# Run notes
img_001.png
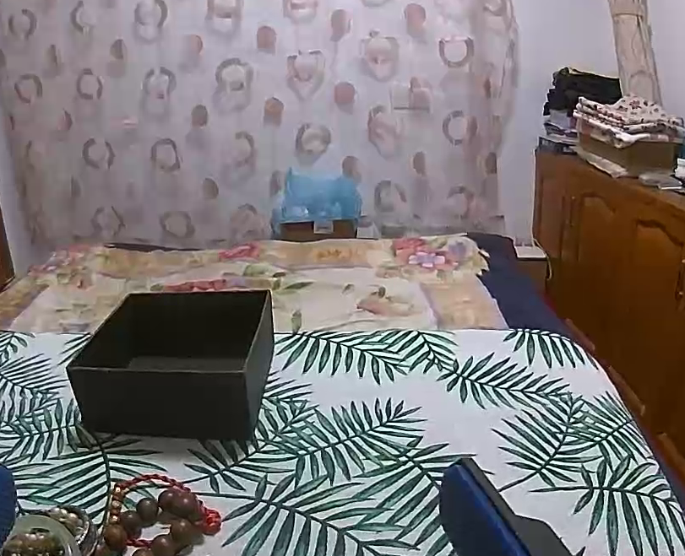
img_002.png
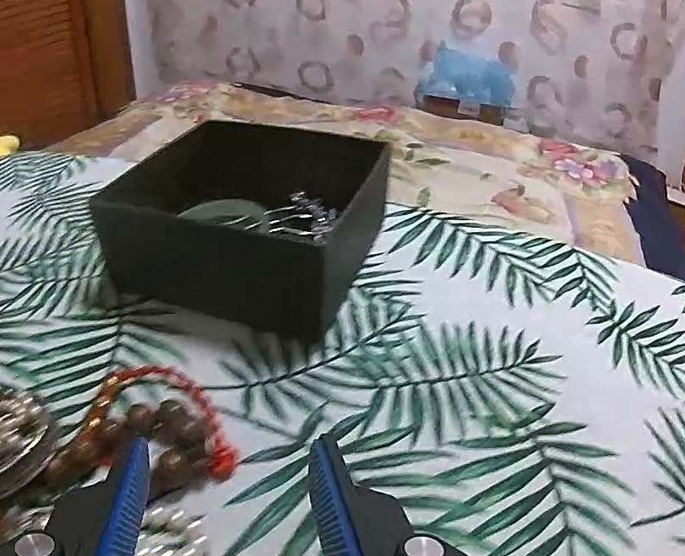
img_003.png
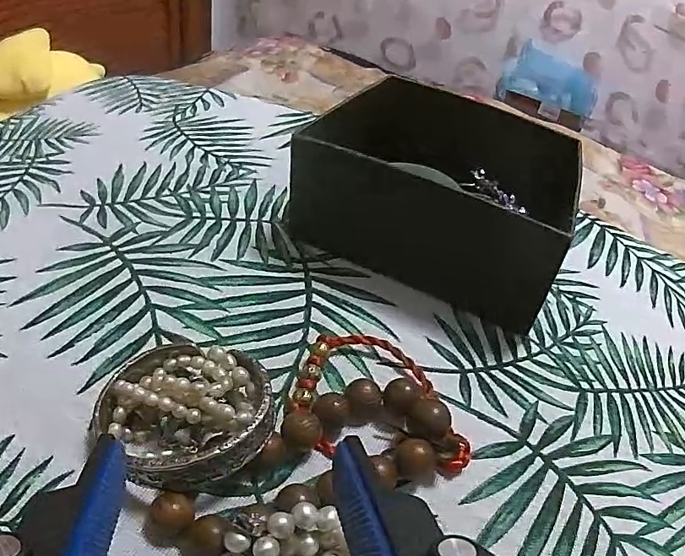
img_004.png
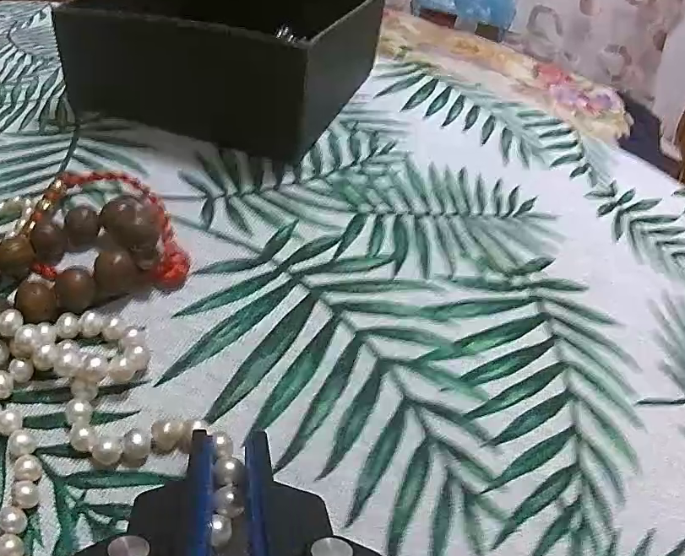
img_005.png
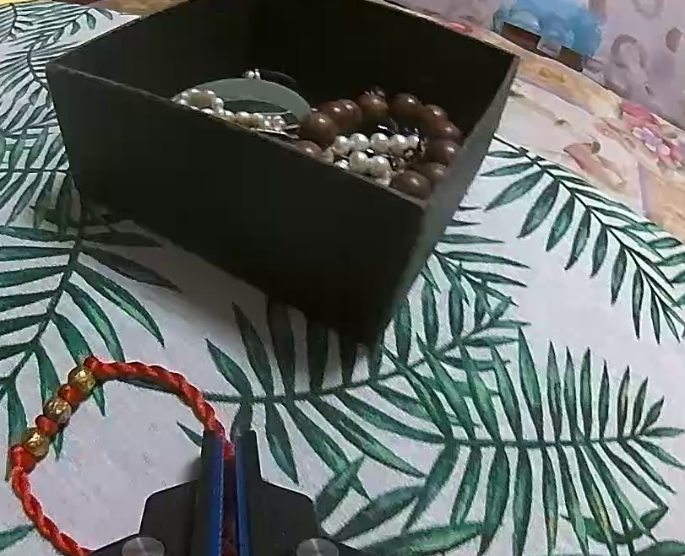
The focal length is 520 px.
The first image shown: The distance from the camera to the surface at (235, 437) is 0.33 metres.
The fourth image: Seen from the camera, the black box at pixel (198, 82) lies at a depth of 0.20 metres.
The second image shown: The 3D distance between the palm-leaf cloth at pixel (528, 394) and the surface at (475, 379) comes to 0.03 metres.
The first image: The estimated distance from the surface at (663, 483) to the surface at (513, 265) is 1.21 metres.
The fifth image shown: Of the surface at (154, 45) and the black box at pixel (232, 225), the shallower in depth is the black box at pixel (232, 225).
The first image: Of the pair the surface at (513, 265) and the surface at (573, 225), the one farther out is the surface at (573, 225).
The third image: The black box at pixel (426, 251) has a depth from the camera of 0.23 metres.
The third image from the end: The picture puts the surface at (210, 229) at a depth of 0.26 metres.
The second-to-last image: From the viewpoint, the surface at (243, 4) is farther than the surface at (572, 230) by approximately 0.06 metres.
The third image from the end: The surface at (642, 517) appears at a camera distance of 0.16 metres.
